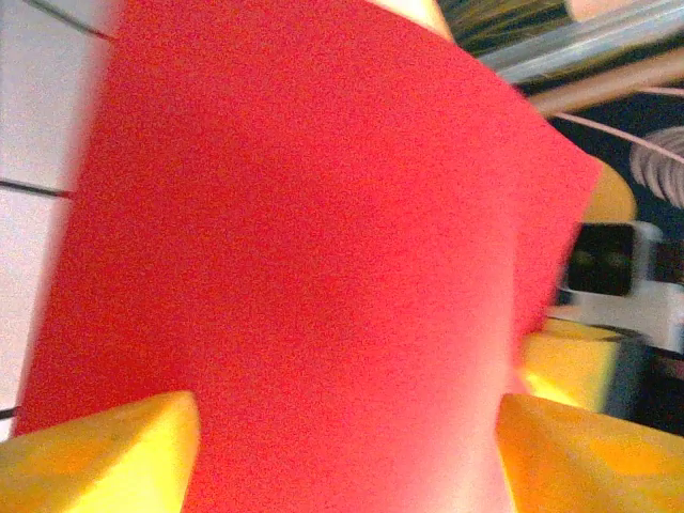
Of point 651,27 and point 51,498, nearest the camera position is point 51,498.
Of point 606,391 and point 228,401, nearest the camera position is point 228,401.
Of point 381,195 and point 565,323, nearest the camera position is point 381,195.
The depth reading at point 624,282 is 0.23 m.
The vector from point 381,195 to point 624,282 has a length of 0.19 m.
